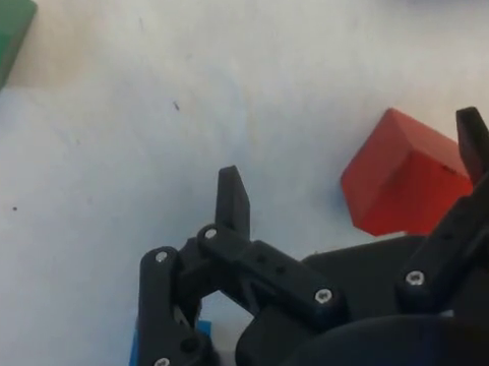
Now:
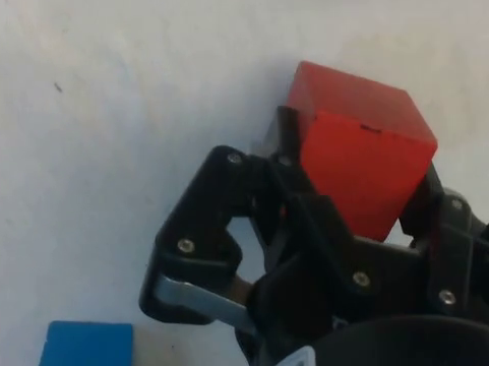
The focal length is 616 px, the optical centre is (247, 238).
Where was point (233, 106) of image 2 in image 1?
[326, 128]
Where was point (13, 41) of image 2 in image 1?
[143, 63]
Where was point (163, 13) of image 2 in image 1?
[275, 45]
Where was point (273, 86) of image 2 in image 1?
[364, 113]
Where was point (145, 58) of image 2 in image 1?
[255, 83]
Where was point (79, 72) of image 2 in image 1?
[196, 93]
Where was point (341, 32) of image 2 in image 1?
[430, 68]
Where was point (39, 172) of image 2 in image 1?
[147, 178]
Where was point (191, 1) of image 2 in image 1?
[302, 36]
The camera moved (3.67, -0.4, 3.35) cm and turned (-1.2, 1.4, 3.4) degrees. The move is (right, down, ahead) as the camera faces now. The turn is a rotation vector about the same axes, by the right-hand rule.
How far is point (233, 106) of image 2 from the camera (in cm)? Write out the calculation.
Same point in image 1: (326, 128)
Lens distortion: small
Without the rotation = (326, 128) rotated by (1.2, -1.4, -3.4) degrees = (304, 111)
Shift in x = 304 - 233 = 71 px
Pixels from centre = 304 - 247 = 57 px
Depth = (focal length * move right - pixels from centre * move ahead) / shift = (616 * 3.67 - 57 * 3.35) / 71 = (2260.72 - 190.95) / 71 = 2069.77 / 71 = 29.2 cm
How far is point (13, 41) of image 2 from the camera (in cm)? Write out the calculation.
Same point in image 1: (143, 63)
Lens distortion: small
Without the rotation = (143, 63) rotated by (1.2, -1.4, -3.4) degrees = (116, 55)
Shift in x = 116 - 13 = 103 px
Pixels from centre = 116 - 247 = -131 px
Depth = (focal length * move right - pixels from centre * move ahead) / shift = (616 * 3.67 - (-131) * 3.35) / 103 = (2260.72 - (-438.85)) / 103 = 2699.57 / 103 = 26.2 cm
